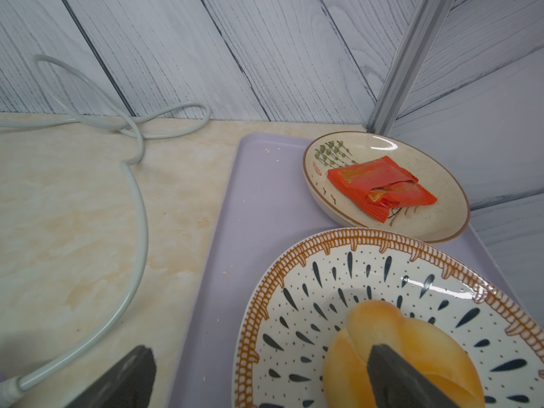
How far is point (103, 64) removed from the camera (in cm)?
31.3

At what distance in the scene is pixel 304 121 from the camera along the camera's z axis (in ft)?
1.387

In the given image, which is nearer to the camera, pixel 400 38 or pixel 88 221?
pixel 88 221

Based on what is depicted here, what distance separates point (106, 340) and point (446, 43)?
0.499 m

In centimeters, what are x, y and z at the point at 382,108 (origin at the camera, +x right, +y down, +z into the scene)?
(19.2, -15.5, 41.7)

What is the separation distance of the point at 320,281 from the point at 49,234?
237mm

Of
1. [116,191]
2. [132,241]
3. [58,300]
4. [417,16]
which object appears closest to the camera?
[58,300]

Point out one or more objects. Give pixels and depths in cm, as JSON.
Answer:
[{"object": "bun", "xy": [397, 338], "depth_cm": 12.9}, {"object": "red packet", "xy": [380, 185], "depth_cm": 25.1}]

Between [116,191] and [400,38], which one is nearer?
[116,191]

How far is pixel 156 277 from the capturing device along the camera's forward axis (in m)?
0.181

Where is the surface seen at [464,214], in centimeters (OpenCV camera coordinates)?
(18.5, 1.0, 22.9)

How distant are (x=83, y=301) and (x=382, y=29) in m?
0.475

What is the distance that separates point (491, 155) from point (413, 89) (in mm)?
159

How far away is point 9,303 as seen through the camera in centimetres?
15.2

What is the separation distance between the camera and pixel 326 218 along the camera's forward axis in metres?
0.248

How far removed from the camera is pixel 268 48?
342 mm

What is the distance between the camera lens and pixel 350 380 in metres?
0.118

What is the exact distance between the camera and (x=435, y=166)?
0.936 ft
